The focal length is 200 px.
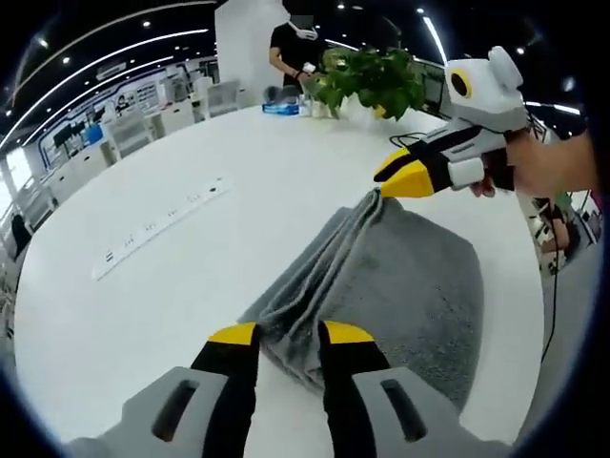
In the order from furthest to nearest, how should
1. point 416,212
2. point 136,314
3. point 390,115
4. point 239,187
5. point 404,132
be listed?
point 404,132, point 390,115, point 239,187, point 416,212, point 136,314

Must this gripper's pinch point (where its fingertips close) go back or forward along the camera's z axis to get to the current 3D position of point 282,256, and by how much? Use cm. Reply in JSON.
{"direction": "forward", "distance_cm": 8.8}

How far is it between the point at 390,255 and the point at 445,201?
0.223 metres

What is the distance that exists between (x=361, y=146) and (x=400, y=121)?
513 mm

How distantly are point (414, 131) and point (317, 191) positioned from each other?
639 millimetres

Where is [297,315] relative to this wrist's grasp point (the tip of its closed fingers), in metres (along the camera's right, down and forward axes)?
(0.001, 0.009, 0.014)

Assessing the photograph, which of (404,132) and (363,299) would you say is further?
(404,132)

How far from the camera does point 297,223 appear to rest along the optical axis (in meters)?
0.248

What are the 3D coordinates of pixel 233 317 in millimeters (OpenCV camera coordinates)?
(-59, 74, 163)

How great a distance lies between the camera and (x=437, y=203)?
0.937 ft

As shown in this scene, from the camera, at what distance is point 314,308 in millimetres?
141

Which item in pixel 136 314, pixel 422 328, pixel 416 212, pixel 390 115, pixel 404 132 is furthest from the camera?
pixel 404 132

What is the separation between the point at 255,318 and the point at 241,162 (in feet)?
1.056

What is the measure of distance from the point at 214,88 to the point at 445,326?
2798 mm

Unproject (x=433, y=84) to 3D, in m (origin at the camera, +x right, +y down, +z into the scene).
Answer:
(3.987, -4.433, 3.760)

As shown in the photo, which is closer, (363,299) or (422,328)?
(422,328)

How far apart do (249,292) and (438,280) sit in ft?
0.591

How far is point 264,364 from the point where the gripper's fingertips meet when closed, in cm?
6.0

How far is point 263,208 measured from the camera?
270 millimetres

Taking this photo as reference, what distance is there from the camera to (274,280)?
19.1 cm

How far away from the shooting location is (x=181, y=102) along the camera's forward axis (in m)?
1.766

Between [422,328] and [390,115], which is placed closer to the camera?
[422,328]

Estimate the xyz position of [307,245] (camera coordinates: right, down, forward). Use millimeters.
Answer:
(9, 13, 220)

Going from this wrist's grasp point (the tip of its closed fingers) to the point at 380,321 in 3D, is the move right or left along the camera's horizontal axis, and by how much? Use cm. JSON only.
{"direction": "right", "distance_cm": 6.3}

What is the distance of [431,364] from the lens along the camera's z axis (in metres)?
0.100

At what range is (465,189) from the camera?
33.2cm

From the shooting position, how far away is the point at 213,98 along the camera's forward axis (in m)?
1.914
